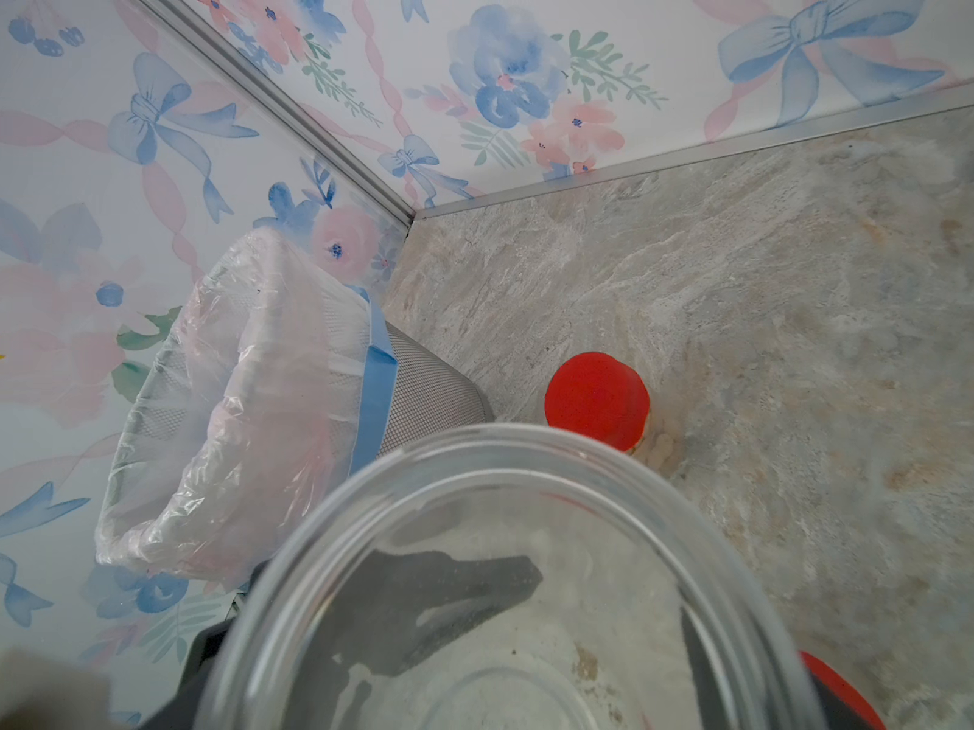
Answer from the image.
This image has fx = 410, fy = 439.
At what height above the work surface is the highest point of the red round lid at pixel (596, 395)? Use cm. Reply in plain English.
Its top is 12.9 cm up.
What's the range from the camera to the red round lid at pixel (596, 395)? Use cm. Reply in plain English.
28.2 cm or so.
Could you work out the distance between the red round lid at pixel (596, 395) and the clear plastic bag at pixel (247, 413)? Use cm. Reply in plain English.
Estimated: 22.1 cm.
